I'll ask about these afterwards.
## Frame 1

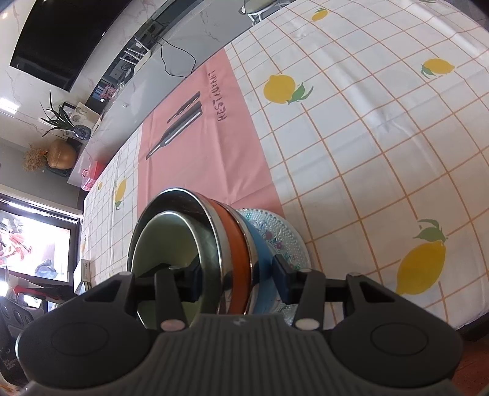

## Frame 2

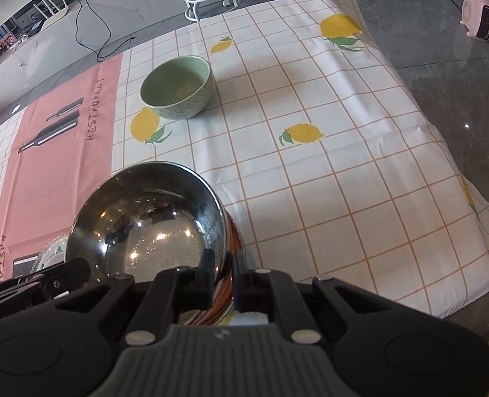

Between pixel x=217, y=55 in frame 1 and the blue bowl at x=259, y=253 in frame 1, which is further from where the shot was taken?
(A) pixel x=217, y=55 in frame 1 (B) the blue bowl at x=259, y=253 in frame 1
(A)
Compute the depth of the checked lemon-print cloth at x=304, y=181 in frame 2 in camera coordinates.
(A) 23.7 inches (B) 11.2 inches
(B)
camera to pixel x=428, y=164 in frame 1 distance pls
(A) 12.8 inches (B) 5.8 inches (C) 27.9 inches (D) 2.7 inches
(B)
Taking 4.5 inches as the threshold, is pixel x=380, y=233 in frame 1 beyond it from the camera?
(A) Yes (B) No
(A)
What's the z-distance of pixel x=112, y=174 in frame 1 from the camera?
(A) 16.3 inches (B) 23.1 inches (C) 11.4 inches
(B)
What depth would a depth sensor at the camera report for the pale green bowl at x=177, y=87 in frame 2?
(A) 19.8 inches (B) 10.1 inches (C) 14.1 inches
(C)
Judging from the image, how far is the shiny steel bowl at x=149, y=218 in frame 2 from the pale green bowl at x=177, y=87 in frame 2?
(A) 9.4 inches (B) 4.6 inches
(A)
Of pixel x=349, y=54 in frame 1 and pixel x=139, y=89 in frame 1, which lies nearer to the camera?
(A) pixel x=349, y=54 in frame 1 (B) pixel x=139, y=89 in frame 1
(A)
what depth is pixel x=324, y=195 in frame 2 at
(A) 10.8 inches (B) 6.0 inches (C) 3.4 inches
(A)
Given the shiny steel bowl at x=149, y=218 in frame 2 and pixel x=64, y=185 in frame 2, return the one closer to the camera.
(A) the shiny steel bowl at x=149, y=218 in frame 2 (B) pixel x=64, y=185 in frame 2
(A)
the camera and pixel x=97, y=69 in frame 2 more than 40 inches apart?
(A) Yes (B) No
(B)
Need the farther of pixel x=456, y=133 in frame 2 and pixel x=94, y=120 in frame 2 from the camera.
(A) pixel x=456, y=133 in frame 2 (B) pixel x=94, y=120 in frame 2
(A)
